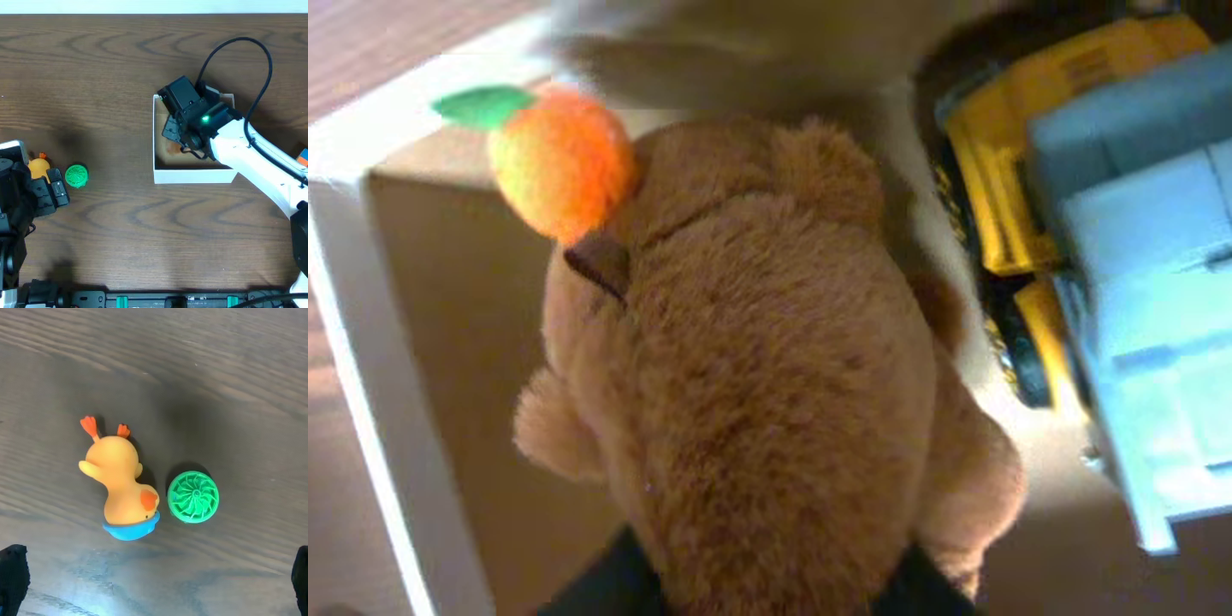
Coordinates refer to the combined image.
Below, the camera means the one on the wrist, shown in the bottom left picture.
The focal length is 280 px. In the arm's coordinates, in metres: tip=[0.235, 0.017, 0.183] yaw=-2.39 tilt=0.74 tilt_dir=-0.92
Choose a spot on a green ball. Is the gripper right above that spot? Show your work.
Green ball: at (193, 496)
Spot straight below the gripper: (136, 549)
Offset right in the image: about 0.053 m
Offset up in the image: about 0.051 m
Image right, in the arm's axes = (cos(yaw), sin(yaw)) = (cos(-2.39), sin(-2.39)) = (-0.731, -0.683)
Image up, in the arm's axes = (-sin(yaw), cos(yaw)) = (0.683, -0.731)
Move = offset right * image right + offset up * image up = 0.053 * (-0.731, -0.683) + 0.051 * (0.683, -0.731) = (-0.004, -0.073) m
Target = tip + move = (0.235, 0.017) + (-0.004, -0.073) = (0.231, -0.056) m
Length of the move = sqrt((-0.004)^2 + (-0.073)^2) = 0.073 m
Lined up (within 0.02 m)? 0.073 >= 0.02, so no
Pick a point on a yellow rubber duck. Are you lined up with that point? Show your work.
Yellow rubber duck: at (122, 490)
Spot straight below the gripper: (136, 549)
Offset right in the image: about -0.017 m
Offset up in the image: about 0.053 m
Image right, in the arm's axes = (cos(yaw), sin(yaw)) = (cos(-2.39), sin(-2.39)) = (-0.731, -0.683)
Image up, in the arm's axes = (-sin(yaw), cos(yaw)) = (0.683, -0.731)
Move = offset right * image right + offset up * image up = -0.017 * (-0.731, -0.683) + 0.053 * (0.683, -0.731) = (0.049, -0.027) m
Target = tip + move = (0.235, 0.017) + (0.049, -0.027) = (0.284, -0.010) m
Length of the move = sqrt(0.049^2 + (-0.027)^2) = 0.056 m
Lined up (within 0.02 m)? 0.056 >= 0.02, so no
